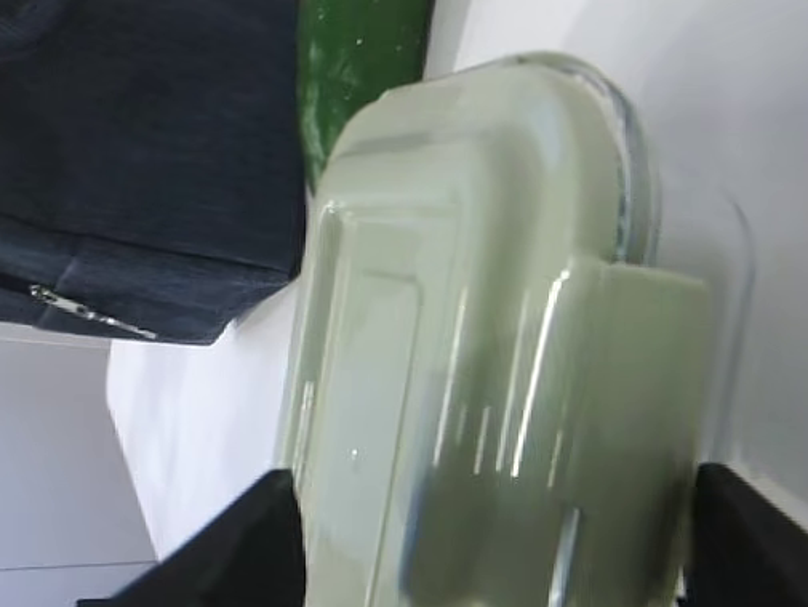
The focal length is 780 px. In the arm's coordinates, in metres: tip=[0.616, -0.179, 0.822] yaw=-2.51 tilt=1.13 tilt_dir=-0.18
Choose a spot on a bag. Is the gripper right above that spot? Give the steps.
Bag: pixel (143, 172)
Spot straight below the gripper: (489, 520)
Gap right in the picture ≈ -0.222 m
Gap up in the picture ≈ 0.159 m
Picture right, in the arm's axes = (cos(yaw), sin(yaw)) = (cos(-2.51), sin(-2.51)) = (-0.807, -0.590)
Picture up, in the arm's axes = (-sin(yaw), cos(yaw)) = (0.590, -0.807)
Move = gap right · picture right + gap up · picture up = -0.222 · (-0.807, -0.590) + 0.159 · (0.590, -0.807) = (0.273, 0.003) m
Target = tip + move = (0.616, -0.179) + (0.273, 0.003) = (0.889, -0.176) m
Distance to move = √(0.273² + 0.003²) = 0.273 m
Lined up (within 0.02 m)? 0.273 ≥ 0.02, so no
